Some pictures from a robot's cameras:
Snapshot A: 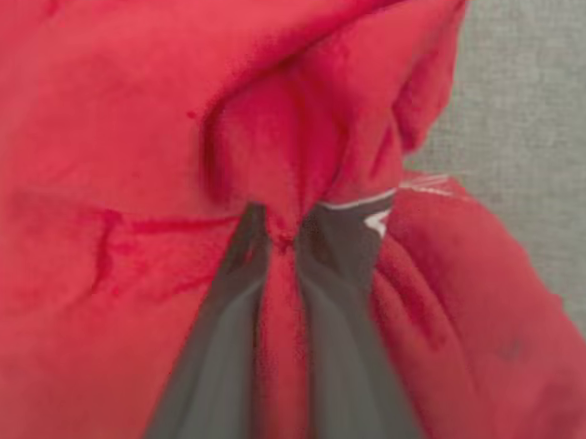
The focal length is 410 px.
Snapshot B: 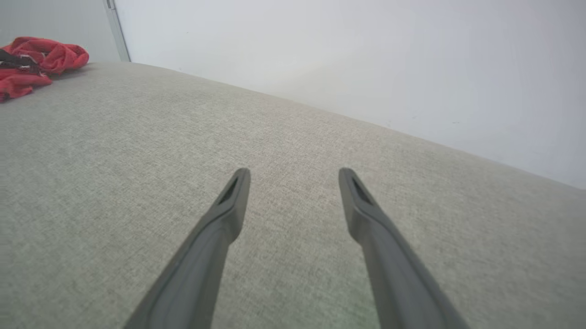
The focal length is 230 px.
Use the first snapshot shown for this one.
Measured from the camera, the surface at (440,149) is 13 centimetres away.
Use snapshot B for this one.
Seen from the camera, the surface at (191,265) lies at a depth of 6 centimetres.
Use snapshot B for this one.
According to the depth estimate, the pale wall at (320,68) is 48 centimetres from the camera.
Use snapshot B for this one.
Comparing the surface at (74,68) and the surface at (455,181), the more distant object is the surface at (74,68).
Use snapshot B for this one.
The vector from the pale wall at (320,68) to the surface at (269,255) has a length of 44 centimetres.
